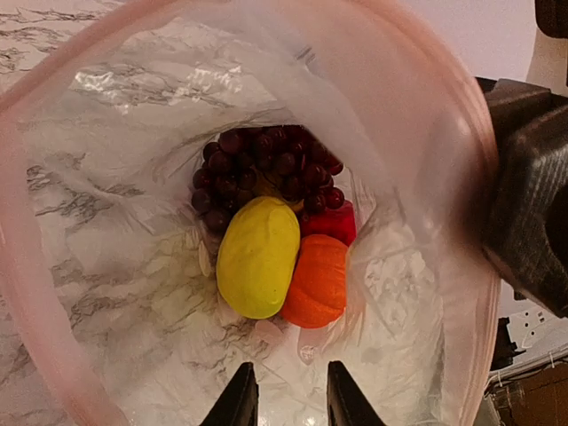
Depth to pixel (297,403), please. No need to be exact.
22 cm
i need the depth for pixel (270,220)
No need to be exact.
22 cm
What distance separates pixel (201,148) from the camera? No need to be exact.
29 cm
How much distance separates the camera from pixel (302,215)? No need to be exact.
27 cm
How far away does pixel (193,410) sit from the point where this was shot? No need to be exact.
16 cm
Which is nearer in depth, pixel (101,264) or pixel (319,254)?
pixel (101,264)
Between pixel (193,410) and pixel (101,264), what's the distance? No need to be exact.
11 cm
